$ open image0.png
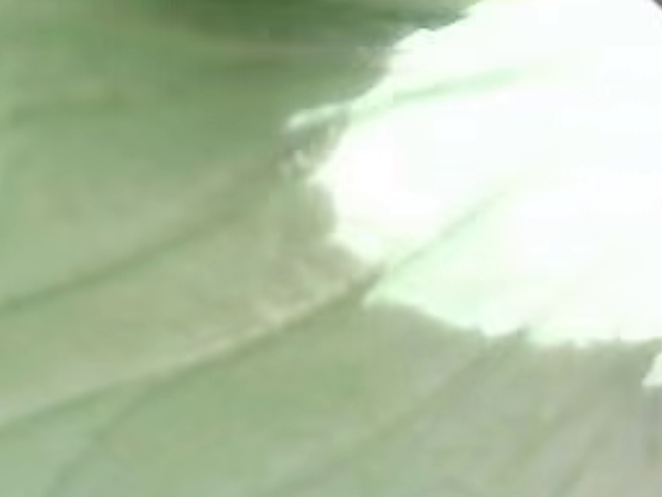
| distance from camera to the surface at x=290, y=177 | 104 millimeters |
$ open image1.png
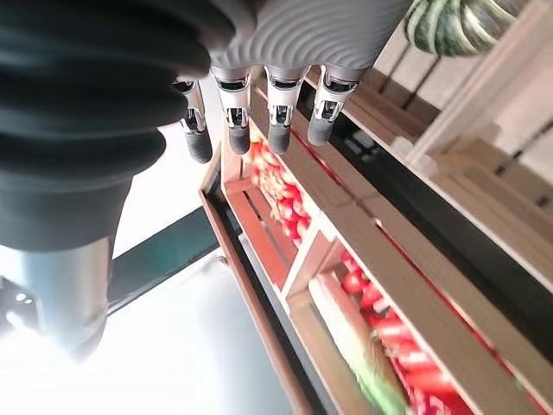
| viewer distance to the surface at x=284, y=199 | 763 millimeters |
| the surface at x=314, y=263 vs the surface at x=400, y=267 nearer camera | The surface at x=400, y=267 |
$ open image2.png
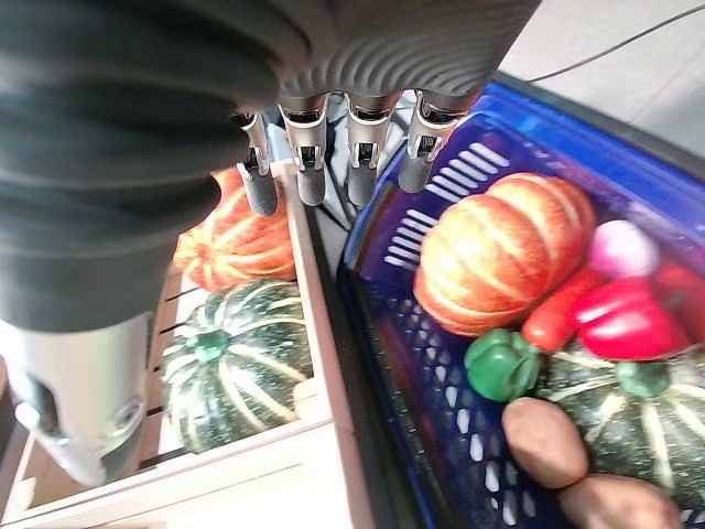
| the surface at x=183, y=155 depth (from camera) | 64 millimeters |
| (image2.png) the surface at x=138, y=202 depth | 65 millimeters |
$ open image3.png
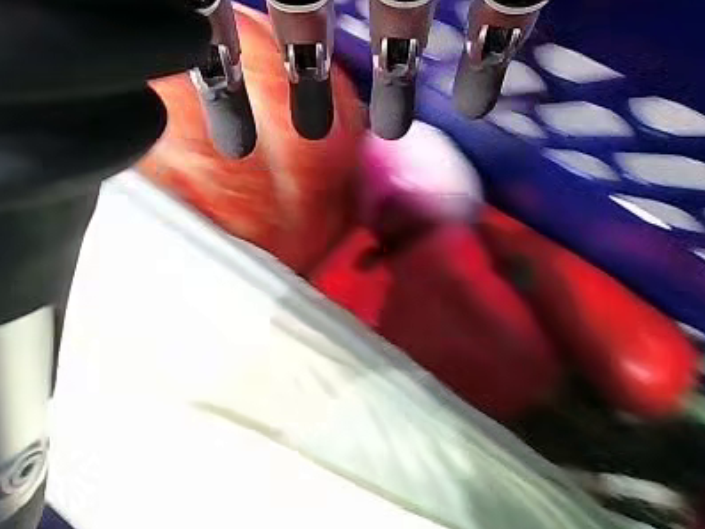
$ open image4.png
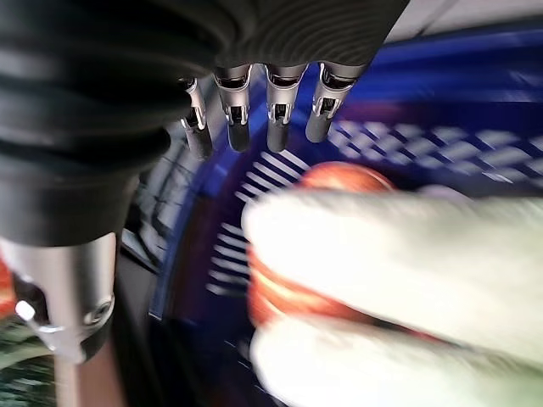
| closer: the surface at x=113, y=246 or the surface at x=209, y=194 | The surface at x=113, y=246 |
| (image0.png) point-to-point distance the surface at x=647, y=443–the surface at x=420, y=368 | 32 millimeters |
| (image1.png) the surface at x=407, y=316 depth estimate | 376 millimeters |
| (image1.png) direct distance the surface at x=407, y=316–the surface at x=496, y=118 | 337 millimeters |
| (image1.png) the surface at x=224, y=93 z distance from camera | 141 millimeters |
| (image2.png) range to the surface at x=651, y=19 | 674 millimeters |
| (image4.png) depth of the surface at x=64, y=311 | 65 millimeters |
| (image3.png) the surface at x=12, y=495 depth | 79 millimeters |
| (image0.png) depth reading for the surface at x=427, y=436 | 102 millimeters |
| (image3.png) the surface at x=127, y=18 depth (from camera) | 47 millimeters |
